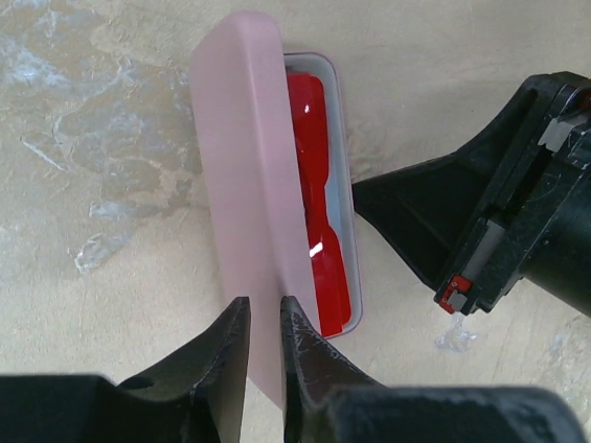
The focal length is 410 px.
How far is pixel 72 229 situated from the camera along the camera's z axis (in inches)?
7.74

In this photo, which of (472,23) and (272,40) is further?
(472,23)

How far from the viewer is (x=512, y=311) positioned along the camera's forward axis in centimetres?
31.7

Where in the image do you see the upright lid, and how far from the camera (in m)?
(242, 170), 0.155 m

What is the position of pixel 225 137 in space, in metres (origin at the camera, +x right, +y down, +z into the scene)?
(-0.028, -0.033, 0.161)

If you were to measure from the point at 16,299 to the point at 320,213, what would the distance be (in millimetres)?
156

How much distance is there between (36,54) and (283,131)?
130 millimetres

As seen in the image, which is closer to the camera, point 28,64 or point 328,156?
point 28,64

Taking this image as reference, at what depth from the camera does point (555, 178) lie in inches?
5.44

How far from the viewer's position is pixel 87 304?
7.95 inches

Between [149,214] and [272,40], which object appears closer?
[272,40]

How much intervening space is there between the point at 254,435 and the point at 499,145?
0.209 m

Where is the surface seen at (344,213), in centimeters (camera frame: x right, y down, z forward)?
(3.0, -0.5, 24.9)

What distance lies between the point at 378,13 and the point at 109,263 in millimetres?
211

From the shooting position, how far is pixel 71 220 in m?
0.196

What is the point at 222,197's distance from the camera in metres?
0.176

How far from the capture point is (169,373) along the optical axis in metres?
0.076

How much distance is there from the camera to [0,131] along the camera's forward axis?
0.597 ft
